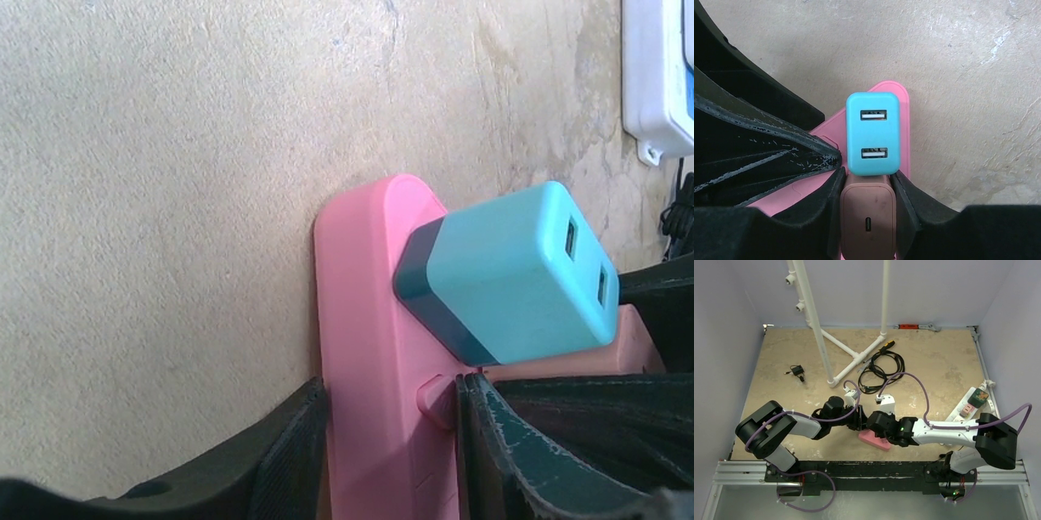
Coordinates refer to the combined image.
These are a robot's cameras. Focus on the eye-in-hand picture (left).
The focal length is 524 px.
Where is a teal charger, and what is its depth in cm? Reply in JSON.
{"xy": [512, 273], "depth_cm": 11.6}
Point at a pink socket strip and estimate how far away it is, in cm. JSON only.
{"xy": [372, 315], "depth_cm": 13.9}
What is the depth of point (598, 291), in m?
0.13
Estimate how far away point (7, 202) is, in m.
0.11
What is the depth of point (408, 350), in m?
0.14
